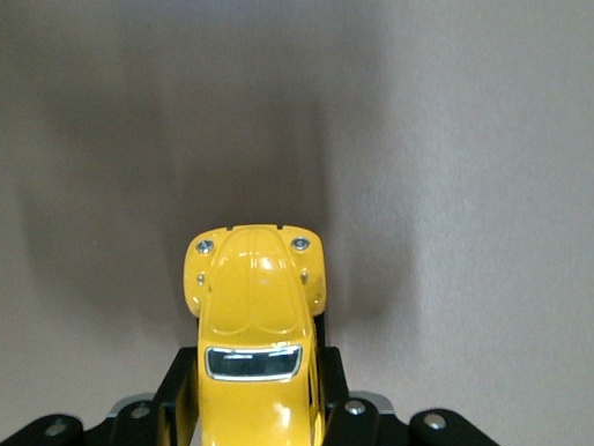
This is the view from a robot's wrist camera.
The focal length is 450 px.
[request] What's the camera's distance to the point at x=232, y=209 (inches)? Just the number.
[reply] 6.4
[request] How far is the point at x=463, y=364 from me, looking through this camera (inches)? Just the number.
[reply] 6.7
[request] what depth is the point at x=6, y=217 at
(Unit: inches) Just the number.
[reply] 6.5
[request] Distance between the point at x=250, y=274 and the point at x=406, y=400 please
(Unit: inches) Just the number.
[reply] 3.5
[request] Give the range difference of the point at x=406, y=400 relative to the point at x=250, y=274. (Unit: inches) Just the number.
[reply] 1.7
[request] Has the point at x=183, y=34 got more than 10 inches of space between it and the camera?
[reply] No.
